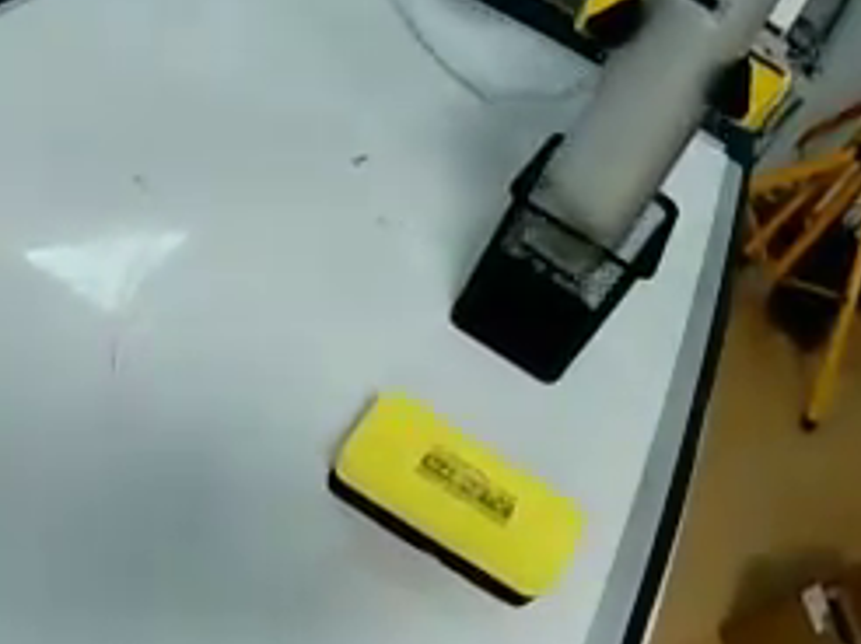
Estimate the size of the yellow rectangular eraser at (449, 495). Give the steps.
Physical size: about 10.9 cm
Endpoints: (351, 433), (561, 565)
Size in the image = sqrt((561 - 351)^2 + (565 - 433)^2) = 248 px
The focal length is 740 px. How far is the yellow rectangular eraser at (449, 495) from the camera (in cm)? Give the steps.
Distance from the camera = focal length * physical size / size in the image = 740 * 10.9 / 248 = 32.5 cm
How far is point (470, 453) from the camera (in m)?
0.331
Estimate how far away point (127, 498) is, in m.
0.292
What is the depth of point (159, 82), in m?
0.444
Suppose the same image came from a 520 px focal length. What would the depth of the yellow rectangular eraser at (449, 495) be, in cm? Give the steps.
Distance from the camera = focal length * physical size / size in the image = 520 * 10.9 / 248 = 22.9 cm
